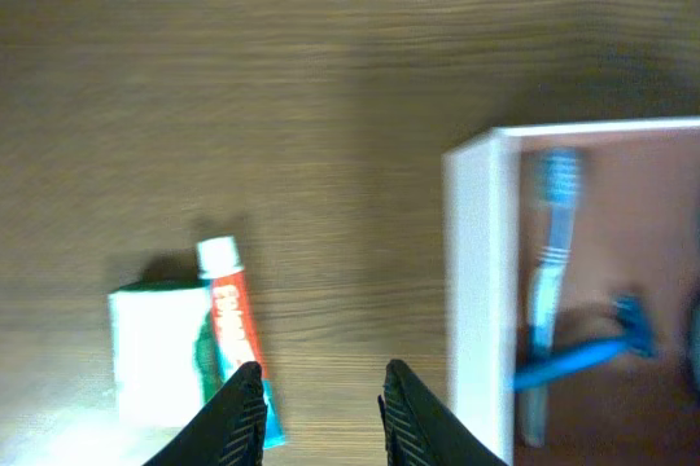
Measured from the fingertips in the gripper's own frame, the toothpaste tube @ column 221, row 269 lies 0.065 m to the left, 0.061 m down and 0.152 m forward.
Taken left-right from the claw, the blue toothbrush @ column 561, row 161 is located 0.140 m to the right.
